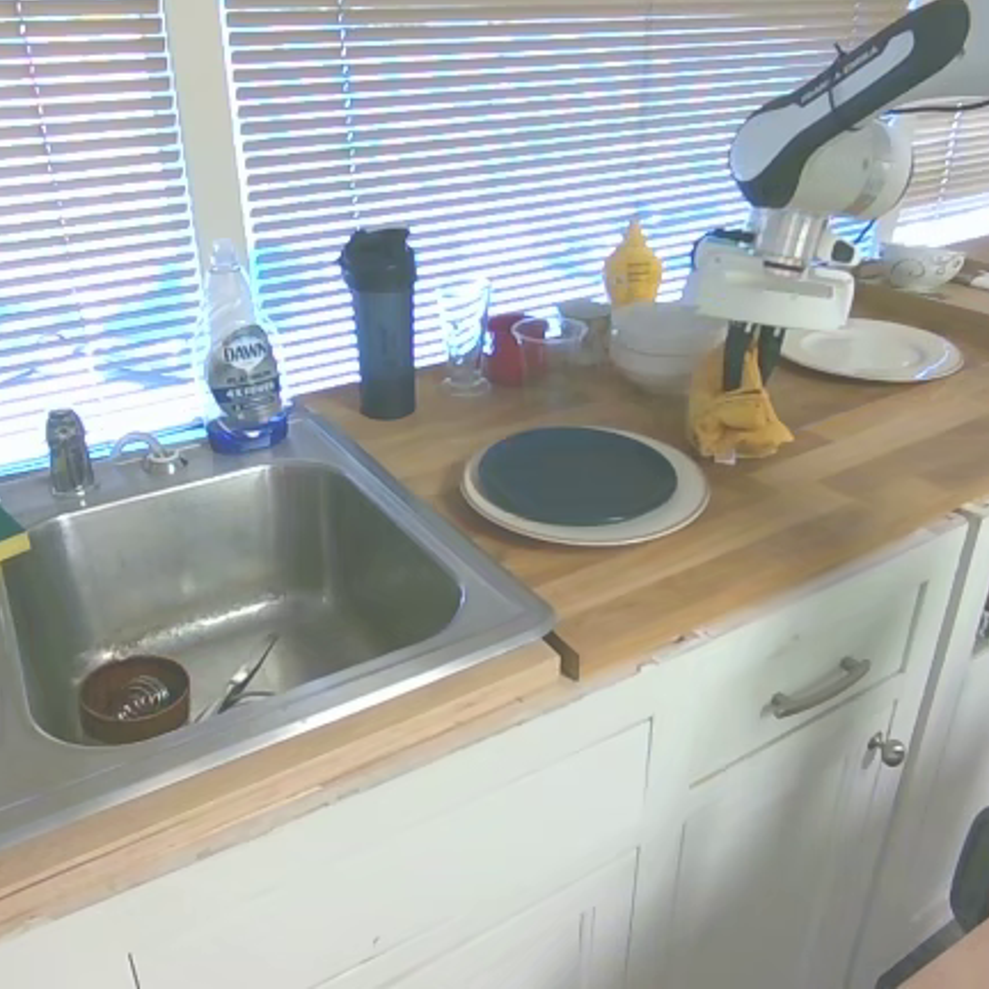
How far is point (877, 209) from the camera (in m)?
0.896
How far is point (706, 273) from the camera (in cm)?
99.1
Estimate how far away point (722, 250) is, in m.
0.987
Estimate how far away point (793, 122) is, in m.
0.825
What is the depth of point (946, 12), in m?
0.701
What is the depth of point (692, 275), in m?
1.002
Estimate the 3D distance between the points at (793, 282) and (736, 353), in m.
0.098
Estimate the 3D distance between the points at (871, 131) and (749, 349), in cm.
26.4
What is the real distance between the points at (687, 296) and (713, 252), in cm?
5.3
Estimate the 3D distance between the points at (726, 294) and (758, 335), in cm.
8.3
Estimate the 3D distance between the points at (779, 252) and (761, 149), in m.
0.158
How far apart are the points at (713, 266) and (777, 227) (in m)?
0.076
